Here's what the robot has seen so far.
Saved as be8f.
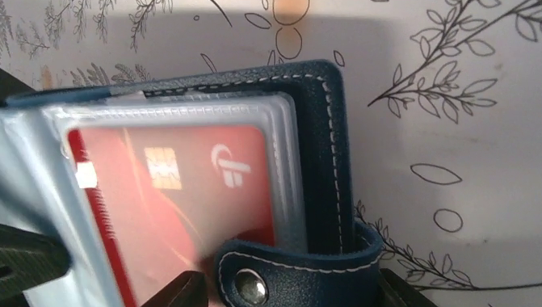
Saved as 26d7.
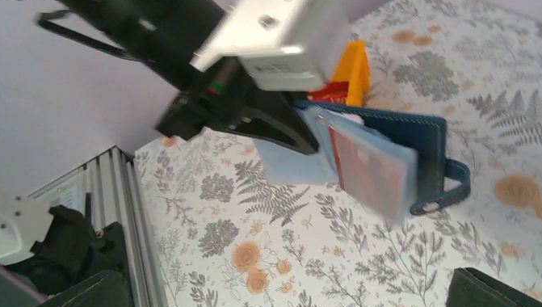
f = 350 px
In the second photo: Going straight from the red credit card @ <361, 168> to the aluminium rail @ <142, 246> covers 428 millimeters.
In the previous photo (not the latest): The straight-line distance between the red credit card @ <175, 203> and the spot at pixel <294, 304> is 39 millimeters.
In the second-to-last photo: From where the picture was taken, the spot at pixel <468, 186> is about 74 millimeters away.
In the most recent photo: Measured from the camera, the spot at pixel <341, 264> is 407 millimeters away.
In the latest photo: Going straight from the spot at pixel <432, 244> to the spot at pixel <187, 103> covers 330 millimeters.
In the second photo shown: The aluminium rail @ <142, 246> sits 536 millimeters from the camera.
